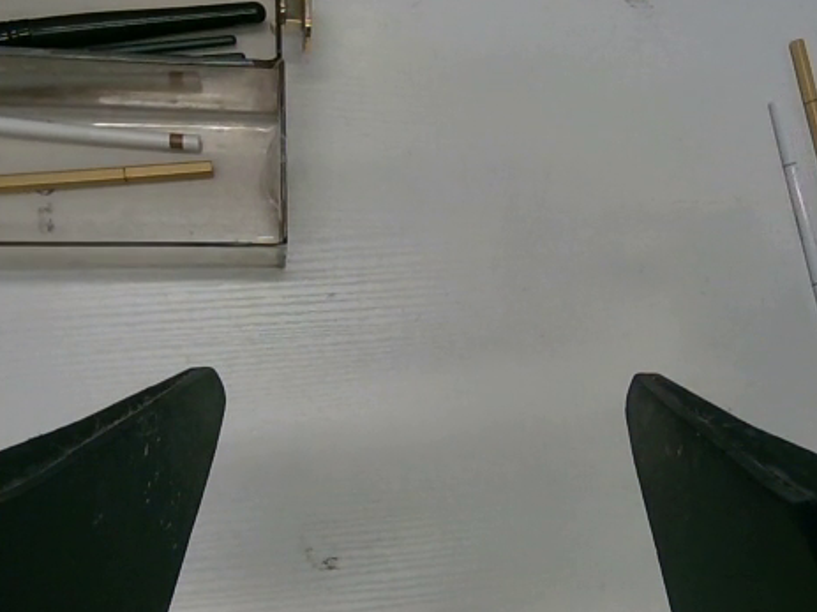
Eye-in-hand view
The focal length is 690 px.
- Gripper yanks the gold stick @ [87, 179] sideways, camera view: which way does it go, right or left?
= right
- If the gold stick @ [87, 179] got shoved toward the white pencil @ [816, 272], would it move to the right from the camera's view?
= yes
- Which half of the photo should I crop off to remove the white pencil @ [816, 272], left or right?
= right
